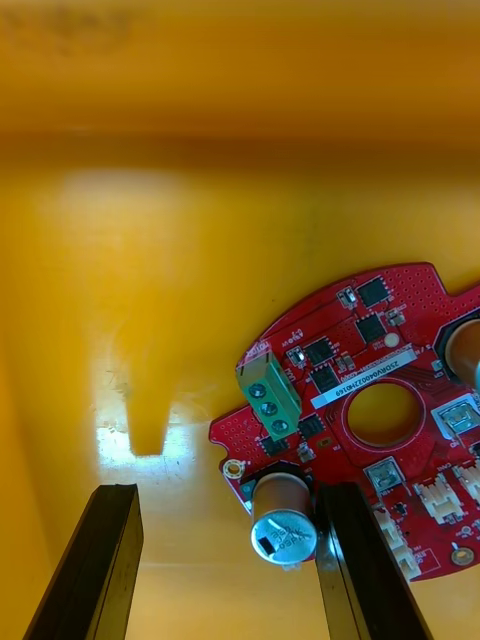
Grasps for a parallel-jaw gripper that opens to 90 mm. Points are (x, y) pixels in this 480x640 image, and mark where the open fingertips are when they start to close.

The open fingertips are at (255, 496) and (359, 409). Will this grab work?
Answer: No

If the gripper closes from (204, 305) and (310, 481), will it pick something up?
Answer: No

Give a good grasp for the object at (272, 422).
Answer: [[218, 419], [332, 361]]

